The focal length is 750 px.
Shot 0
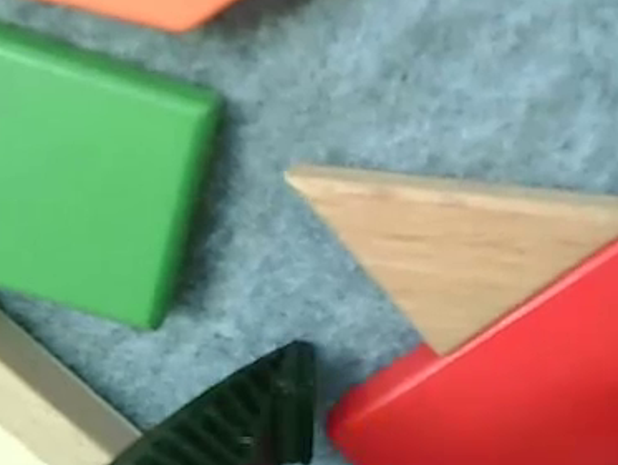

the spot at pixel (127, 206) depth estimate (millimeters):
104
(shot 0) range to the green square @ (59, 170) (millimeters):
103
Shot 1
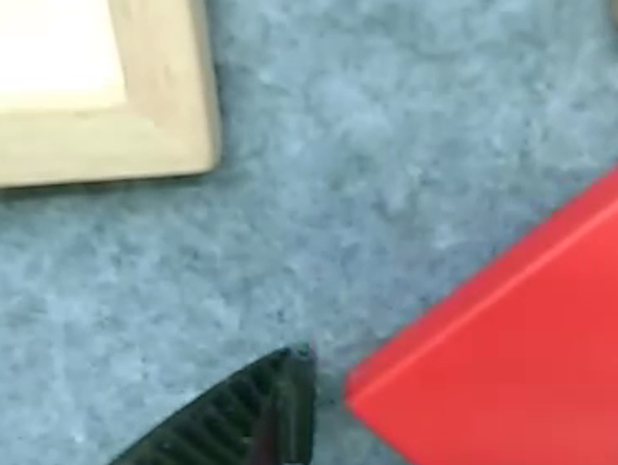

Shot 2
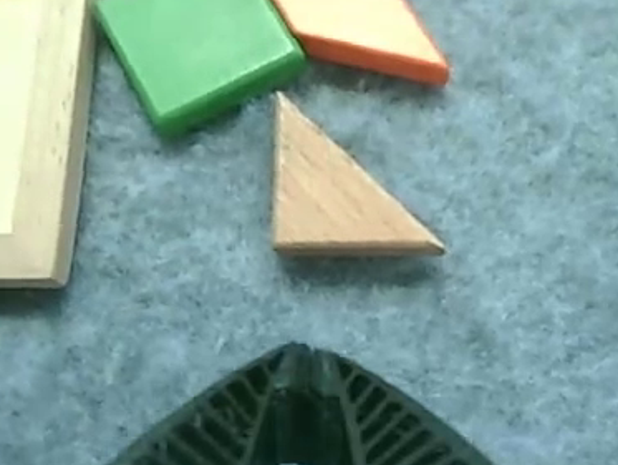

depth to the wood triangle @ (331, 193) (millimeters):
154
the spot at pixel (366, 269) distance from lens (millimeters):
158
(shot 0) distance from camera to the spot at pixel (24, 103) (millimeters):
100
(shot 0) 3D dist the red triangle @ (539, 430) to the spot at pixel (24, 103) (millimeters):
86
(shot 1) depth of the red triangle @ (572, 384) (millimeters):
108
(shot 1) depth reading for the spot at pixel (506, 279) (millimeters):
103
